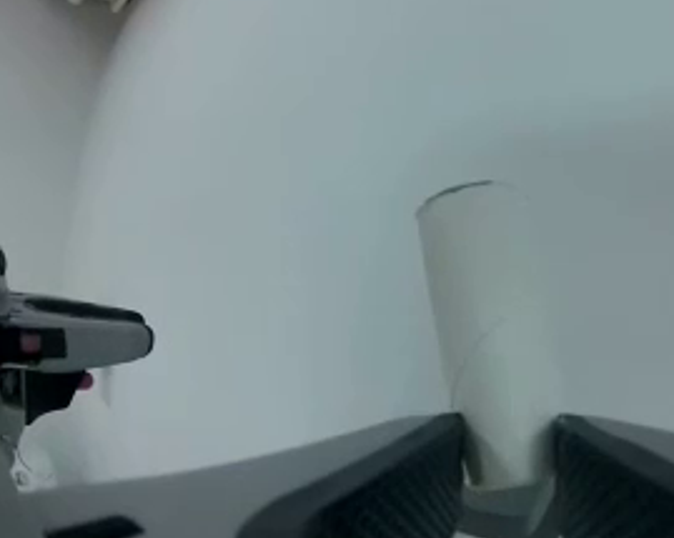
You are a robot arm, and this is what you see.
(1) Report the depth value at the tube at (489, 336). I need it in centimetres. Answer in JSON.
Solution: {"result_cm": 10.4}
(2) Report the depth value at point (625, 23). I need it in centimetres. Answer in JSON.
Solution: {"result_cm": 19.2}
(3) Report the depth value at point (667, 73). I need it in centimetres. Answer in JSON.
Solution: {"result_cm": 17.2}
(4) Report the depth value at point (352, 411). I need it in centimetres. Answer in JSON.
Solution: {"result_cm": 39.3}
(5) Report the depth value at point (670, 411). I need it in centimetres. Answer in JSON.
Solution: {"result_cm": 18.1}
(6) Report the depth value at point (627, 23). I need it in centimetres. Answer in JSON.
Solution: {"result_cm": 19.1}
